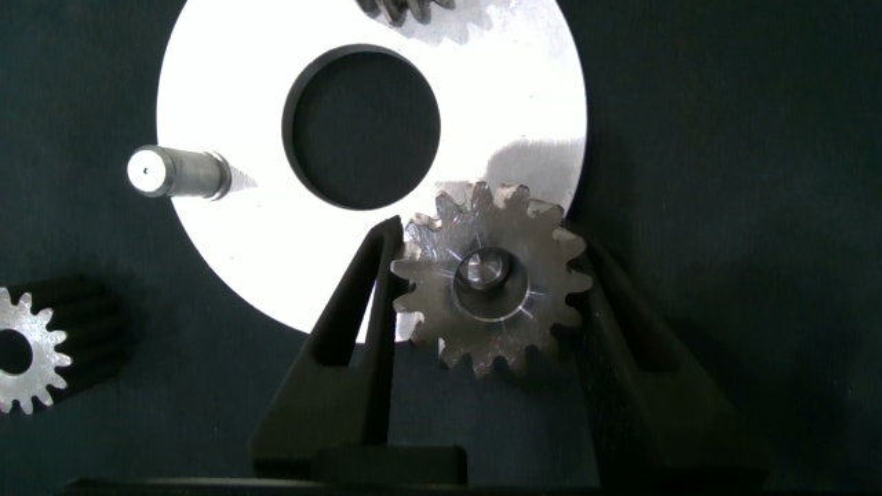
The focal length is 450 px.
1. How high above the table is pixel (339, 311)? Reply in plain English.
Relative to the table, the height of pixel (339, 311) is 6.2 centimeters.
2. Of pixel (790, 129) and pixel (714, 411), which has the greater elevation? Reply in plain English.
Of pixel (790, 129) and pixel (714, 411), pixel (714, 411) is higher.
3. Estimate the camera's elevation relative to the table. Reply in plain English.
The camera is 14.6 centimeters above the table.
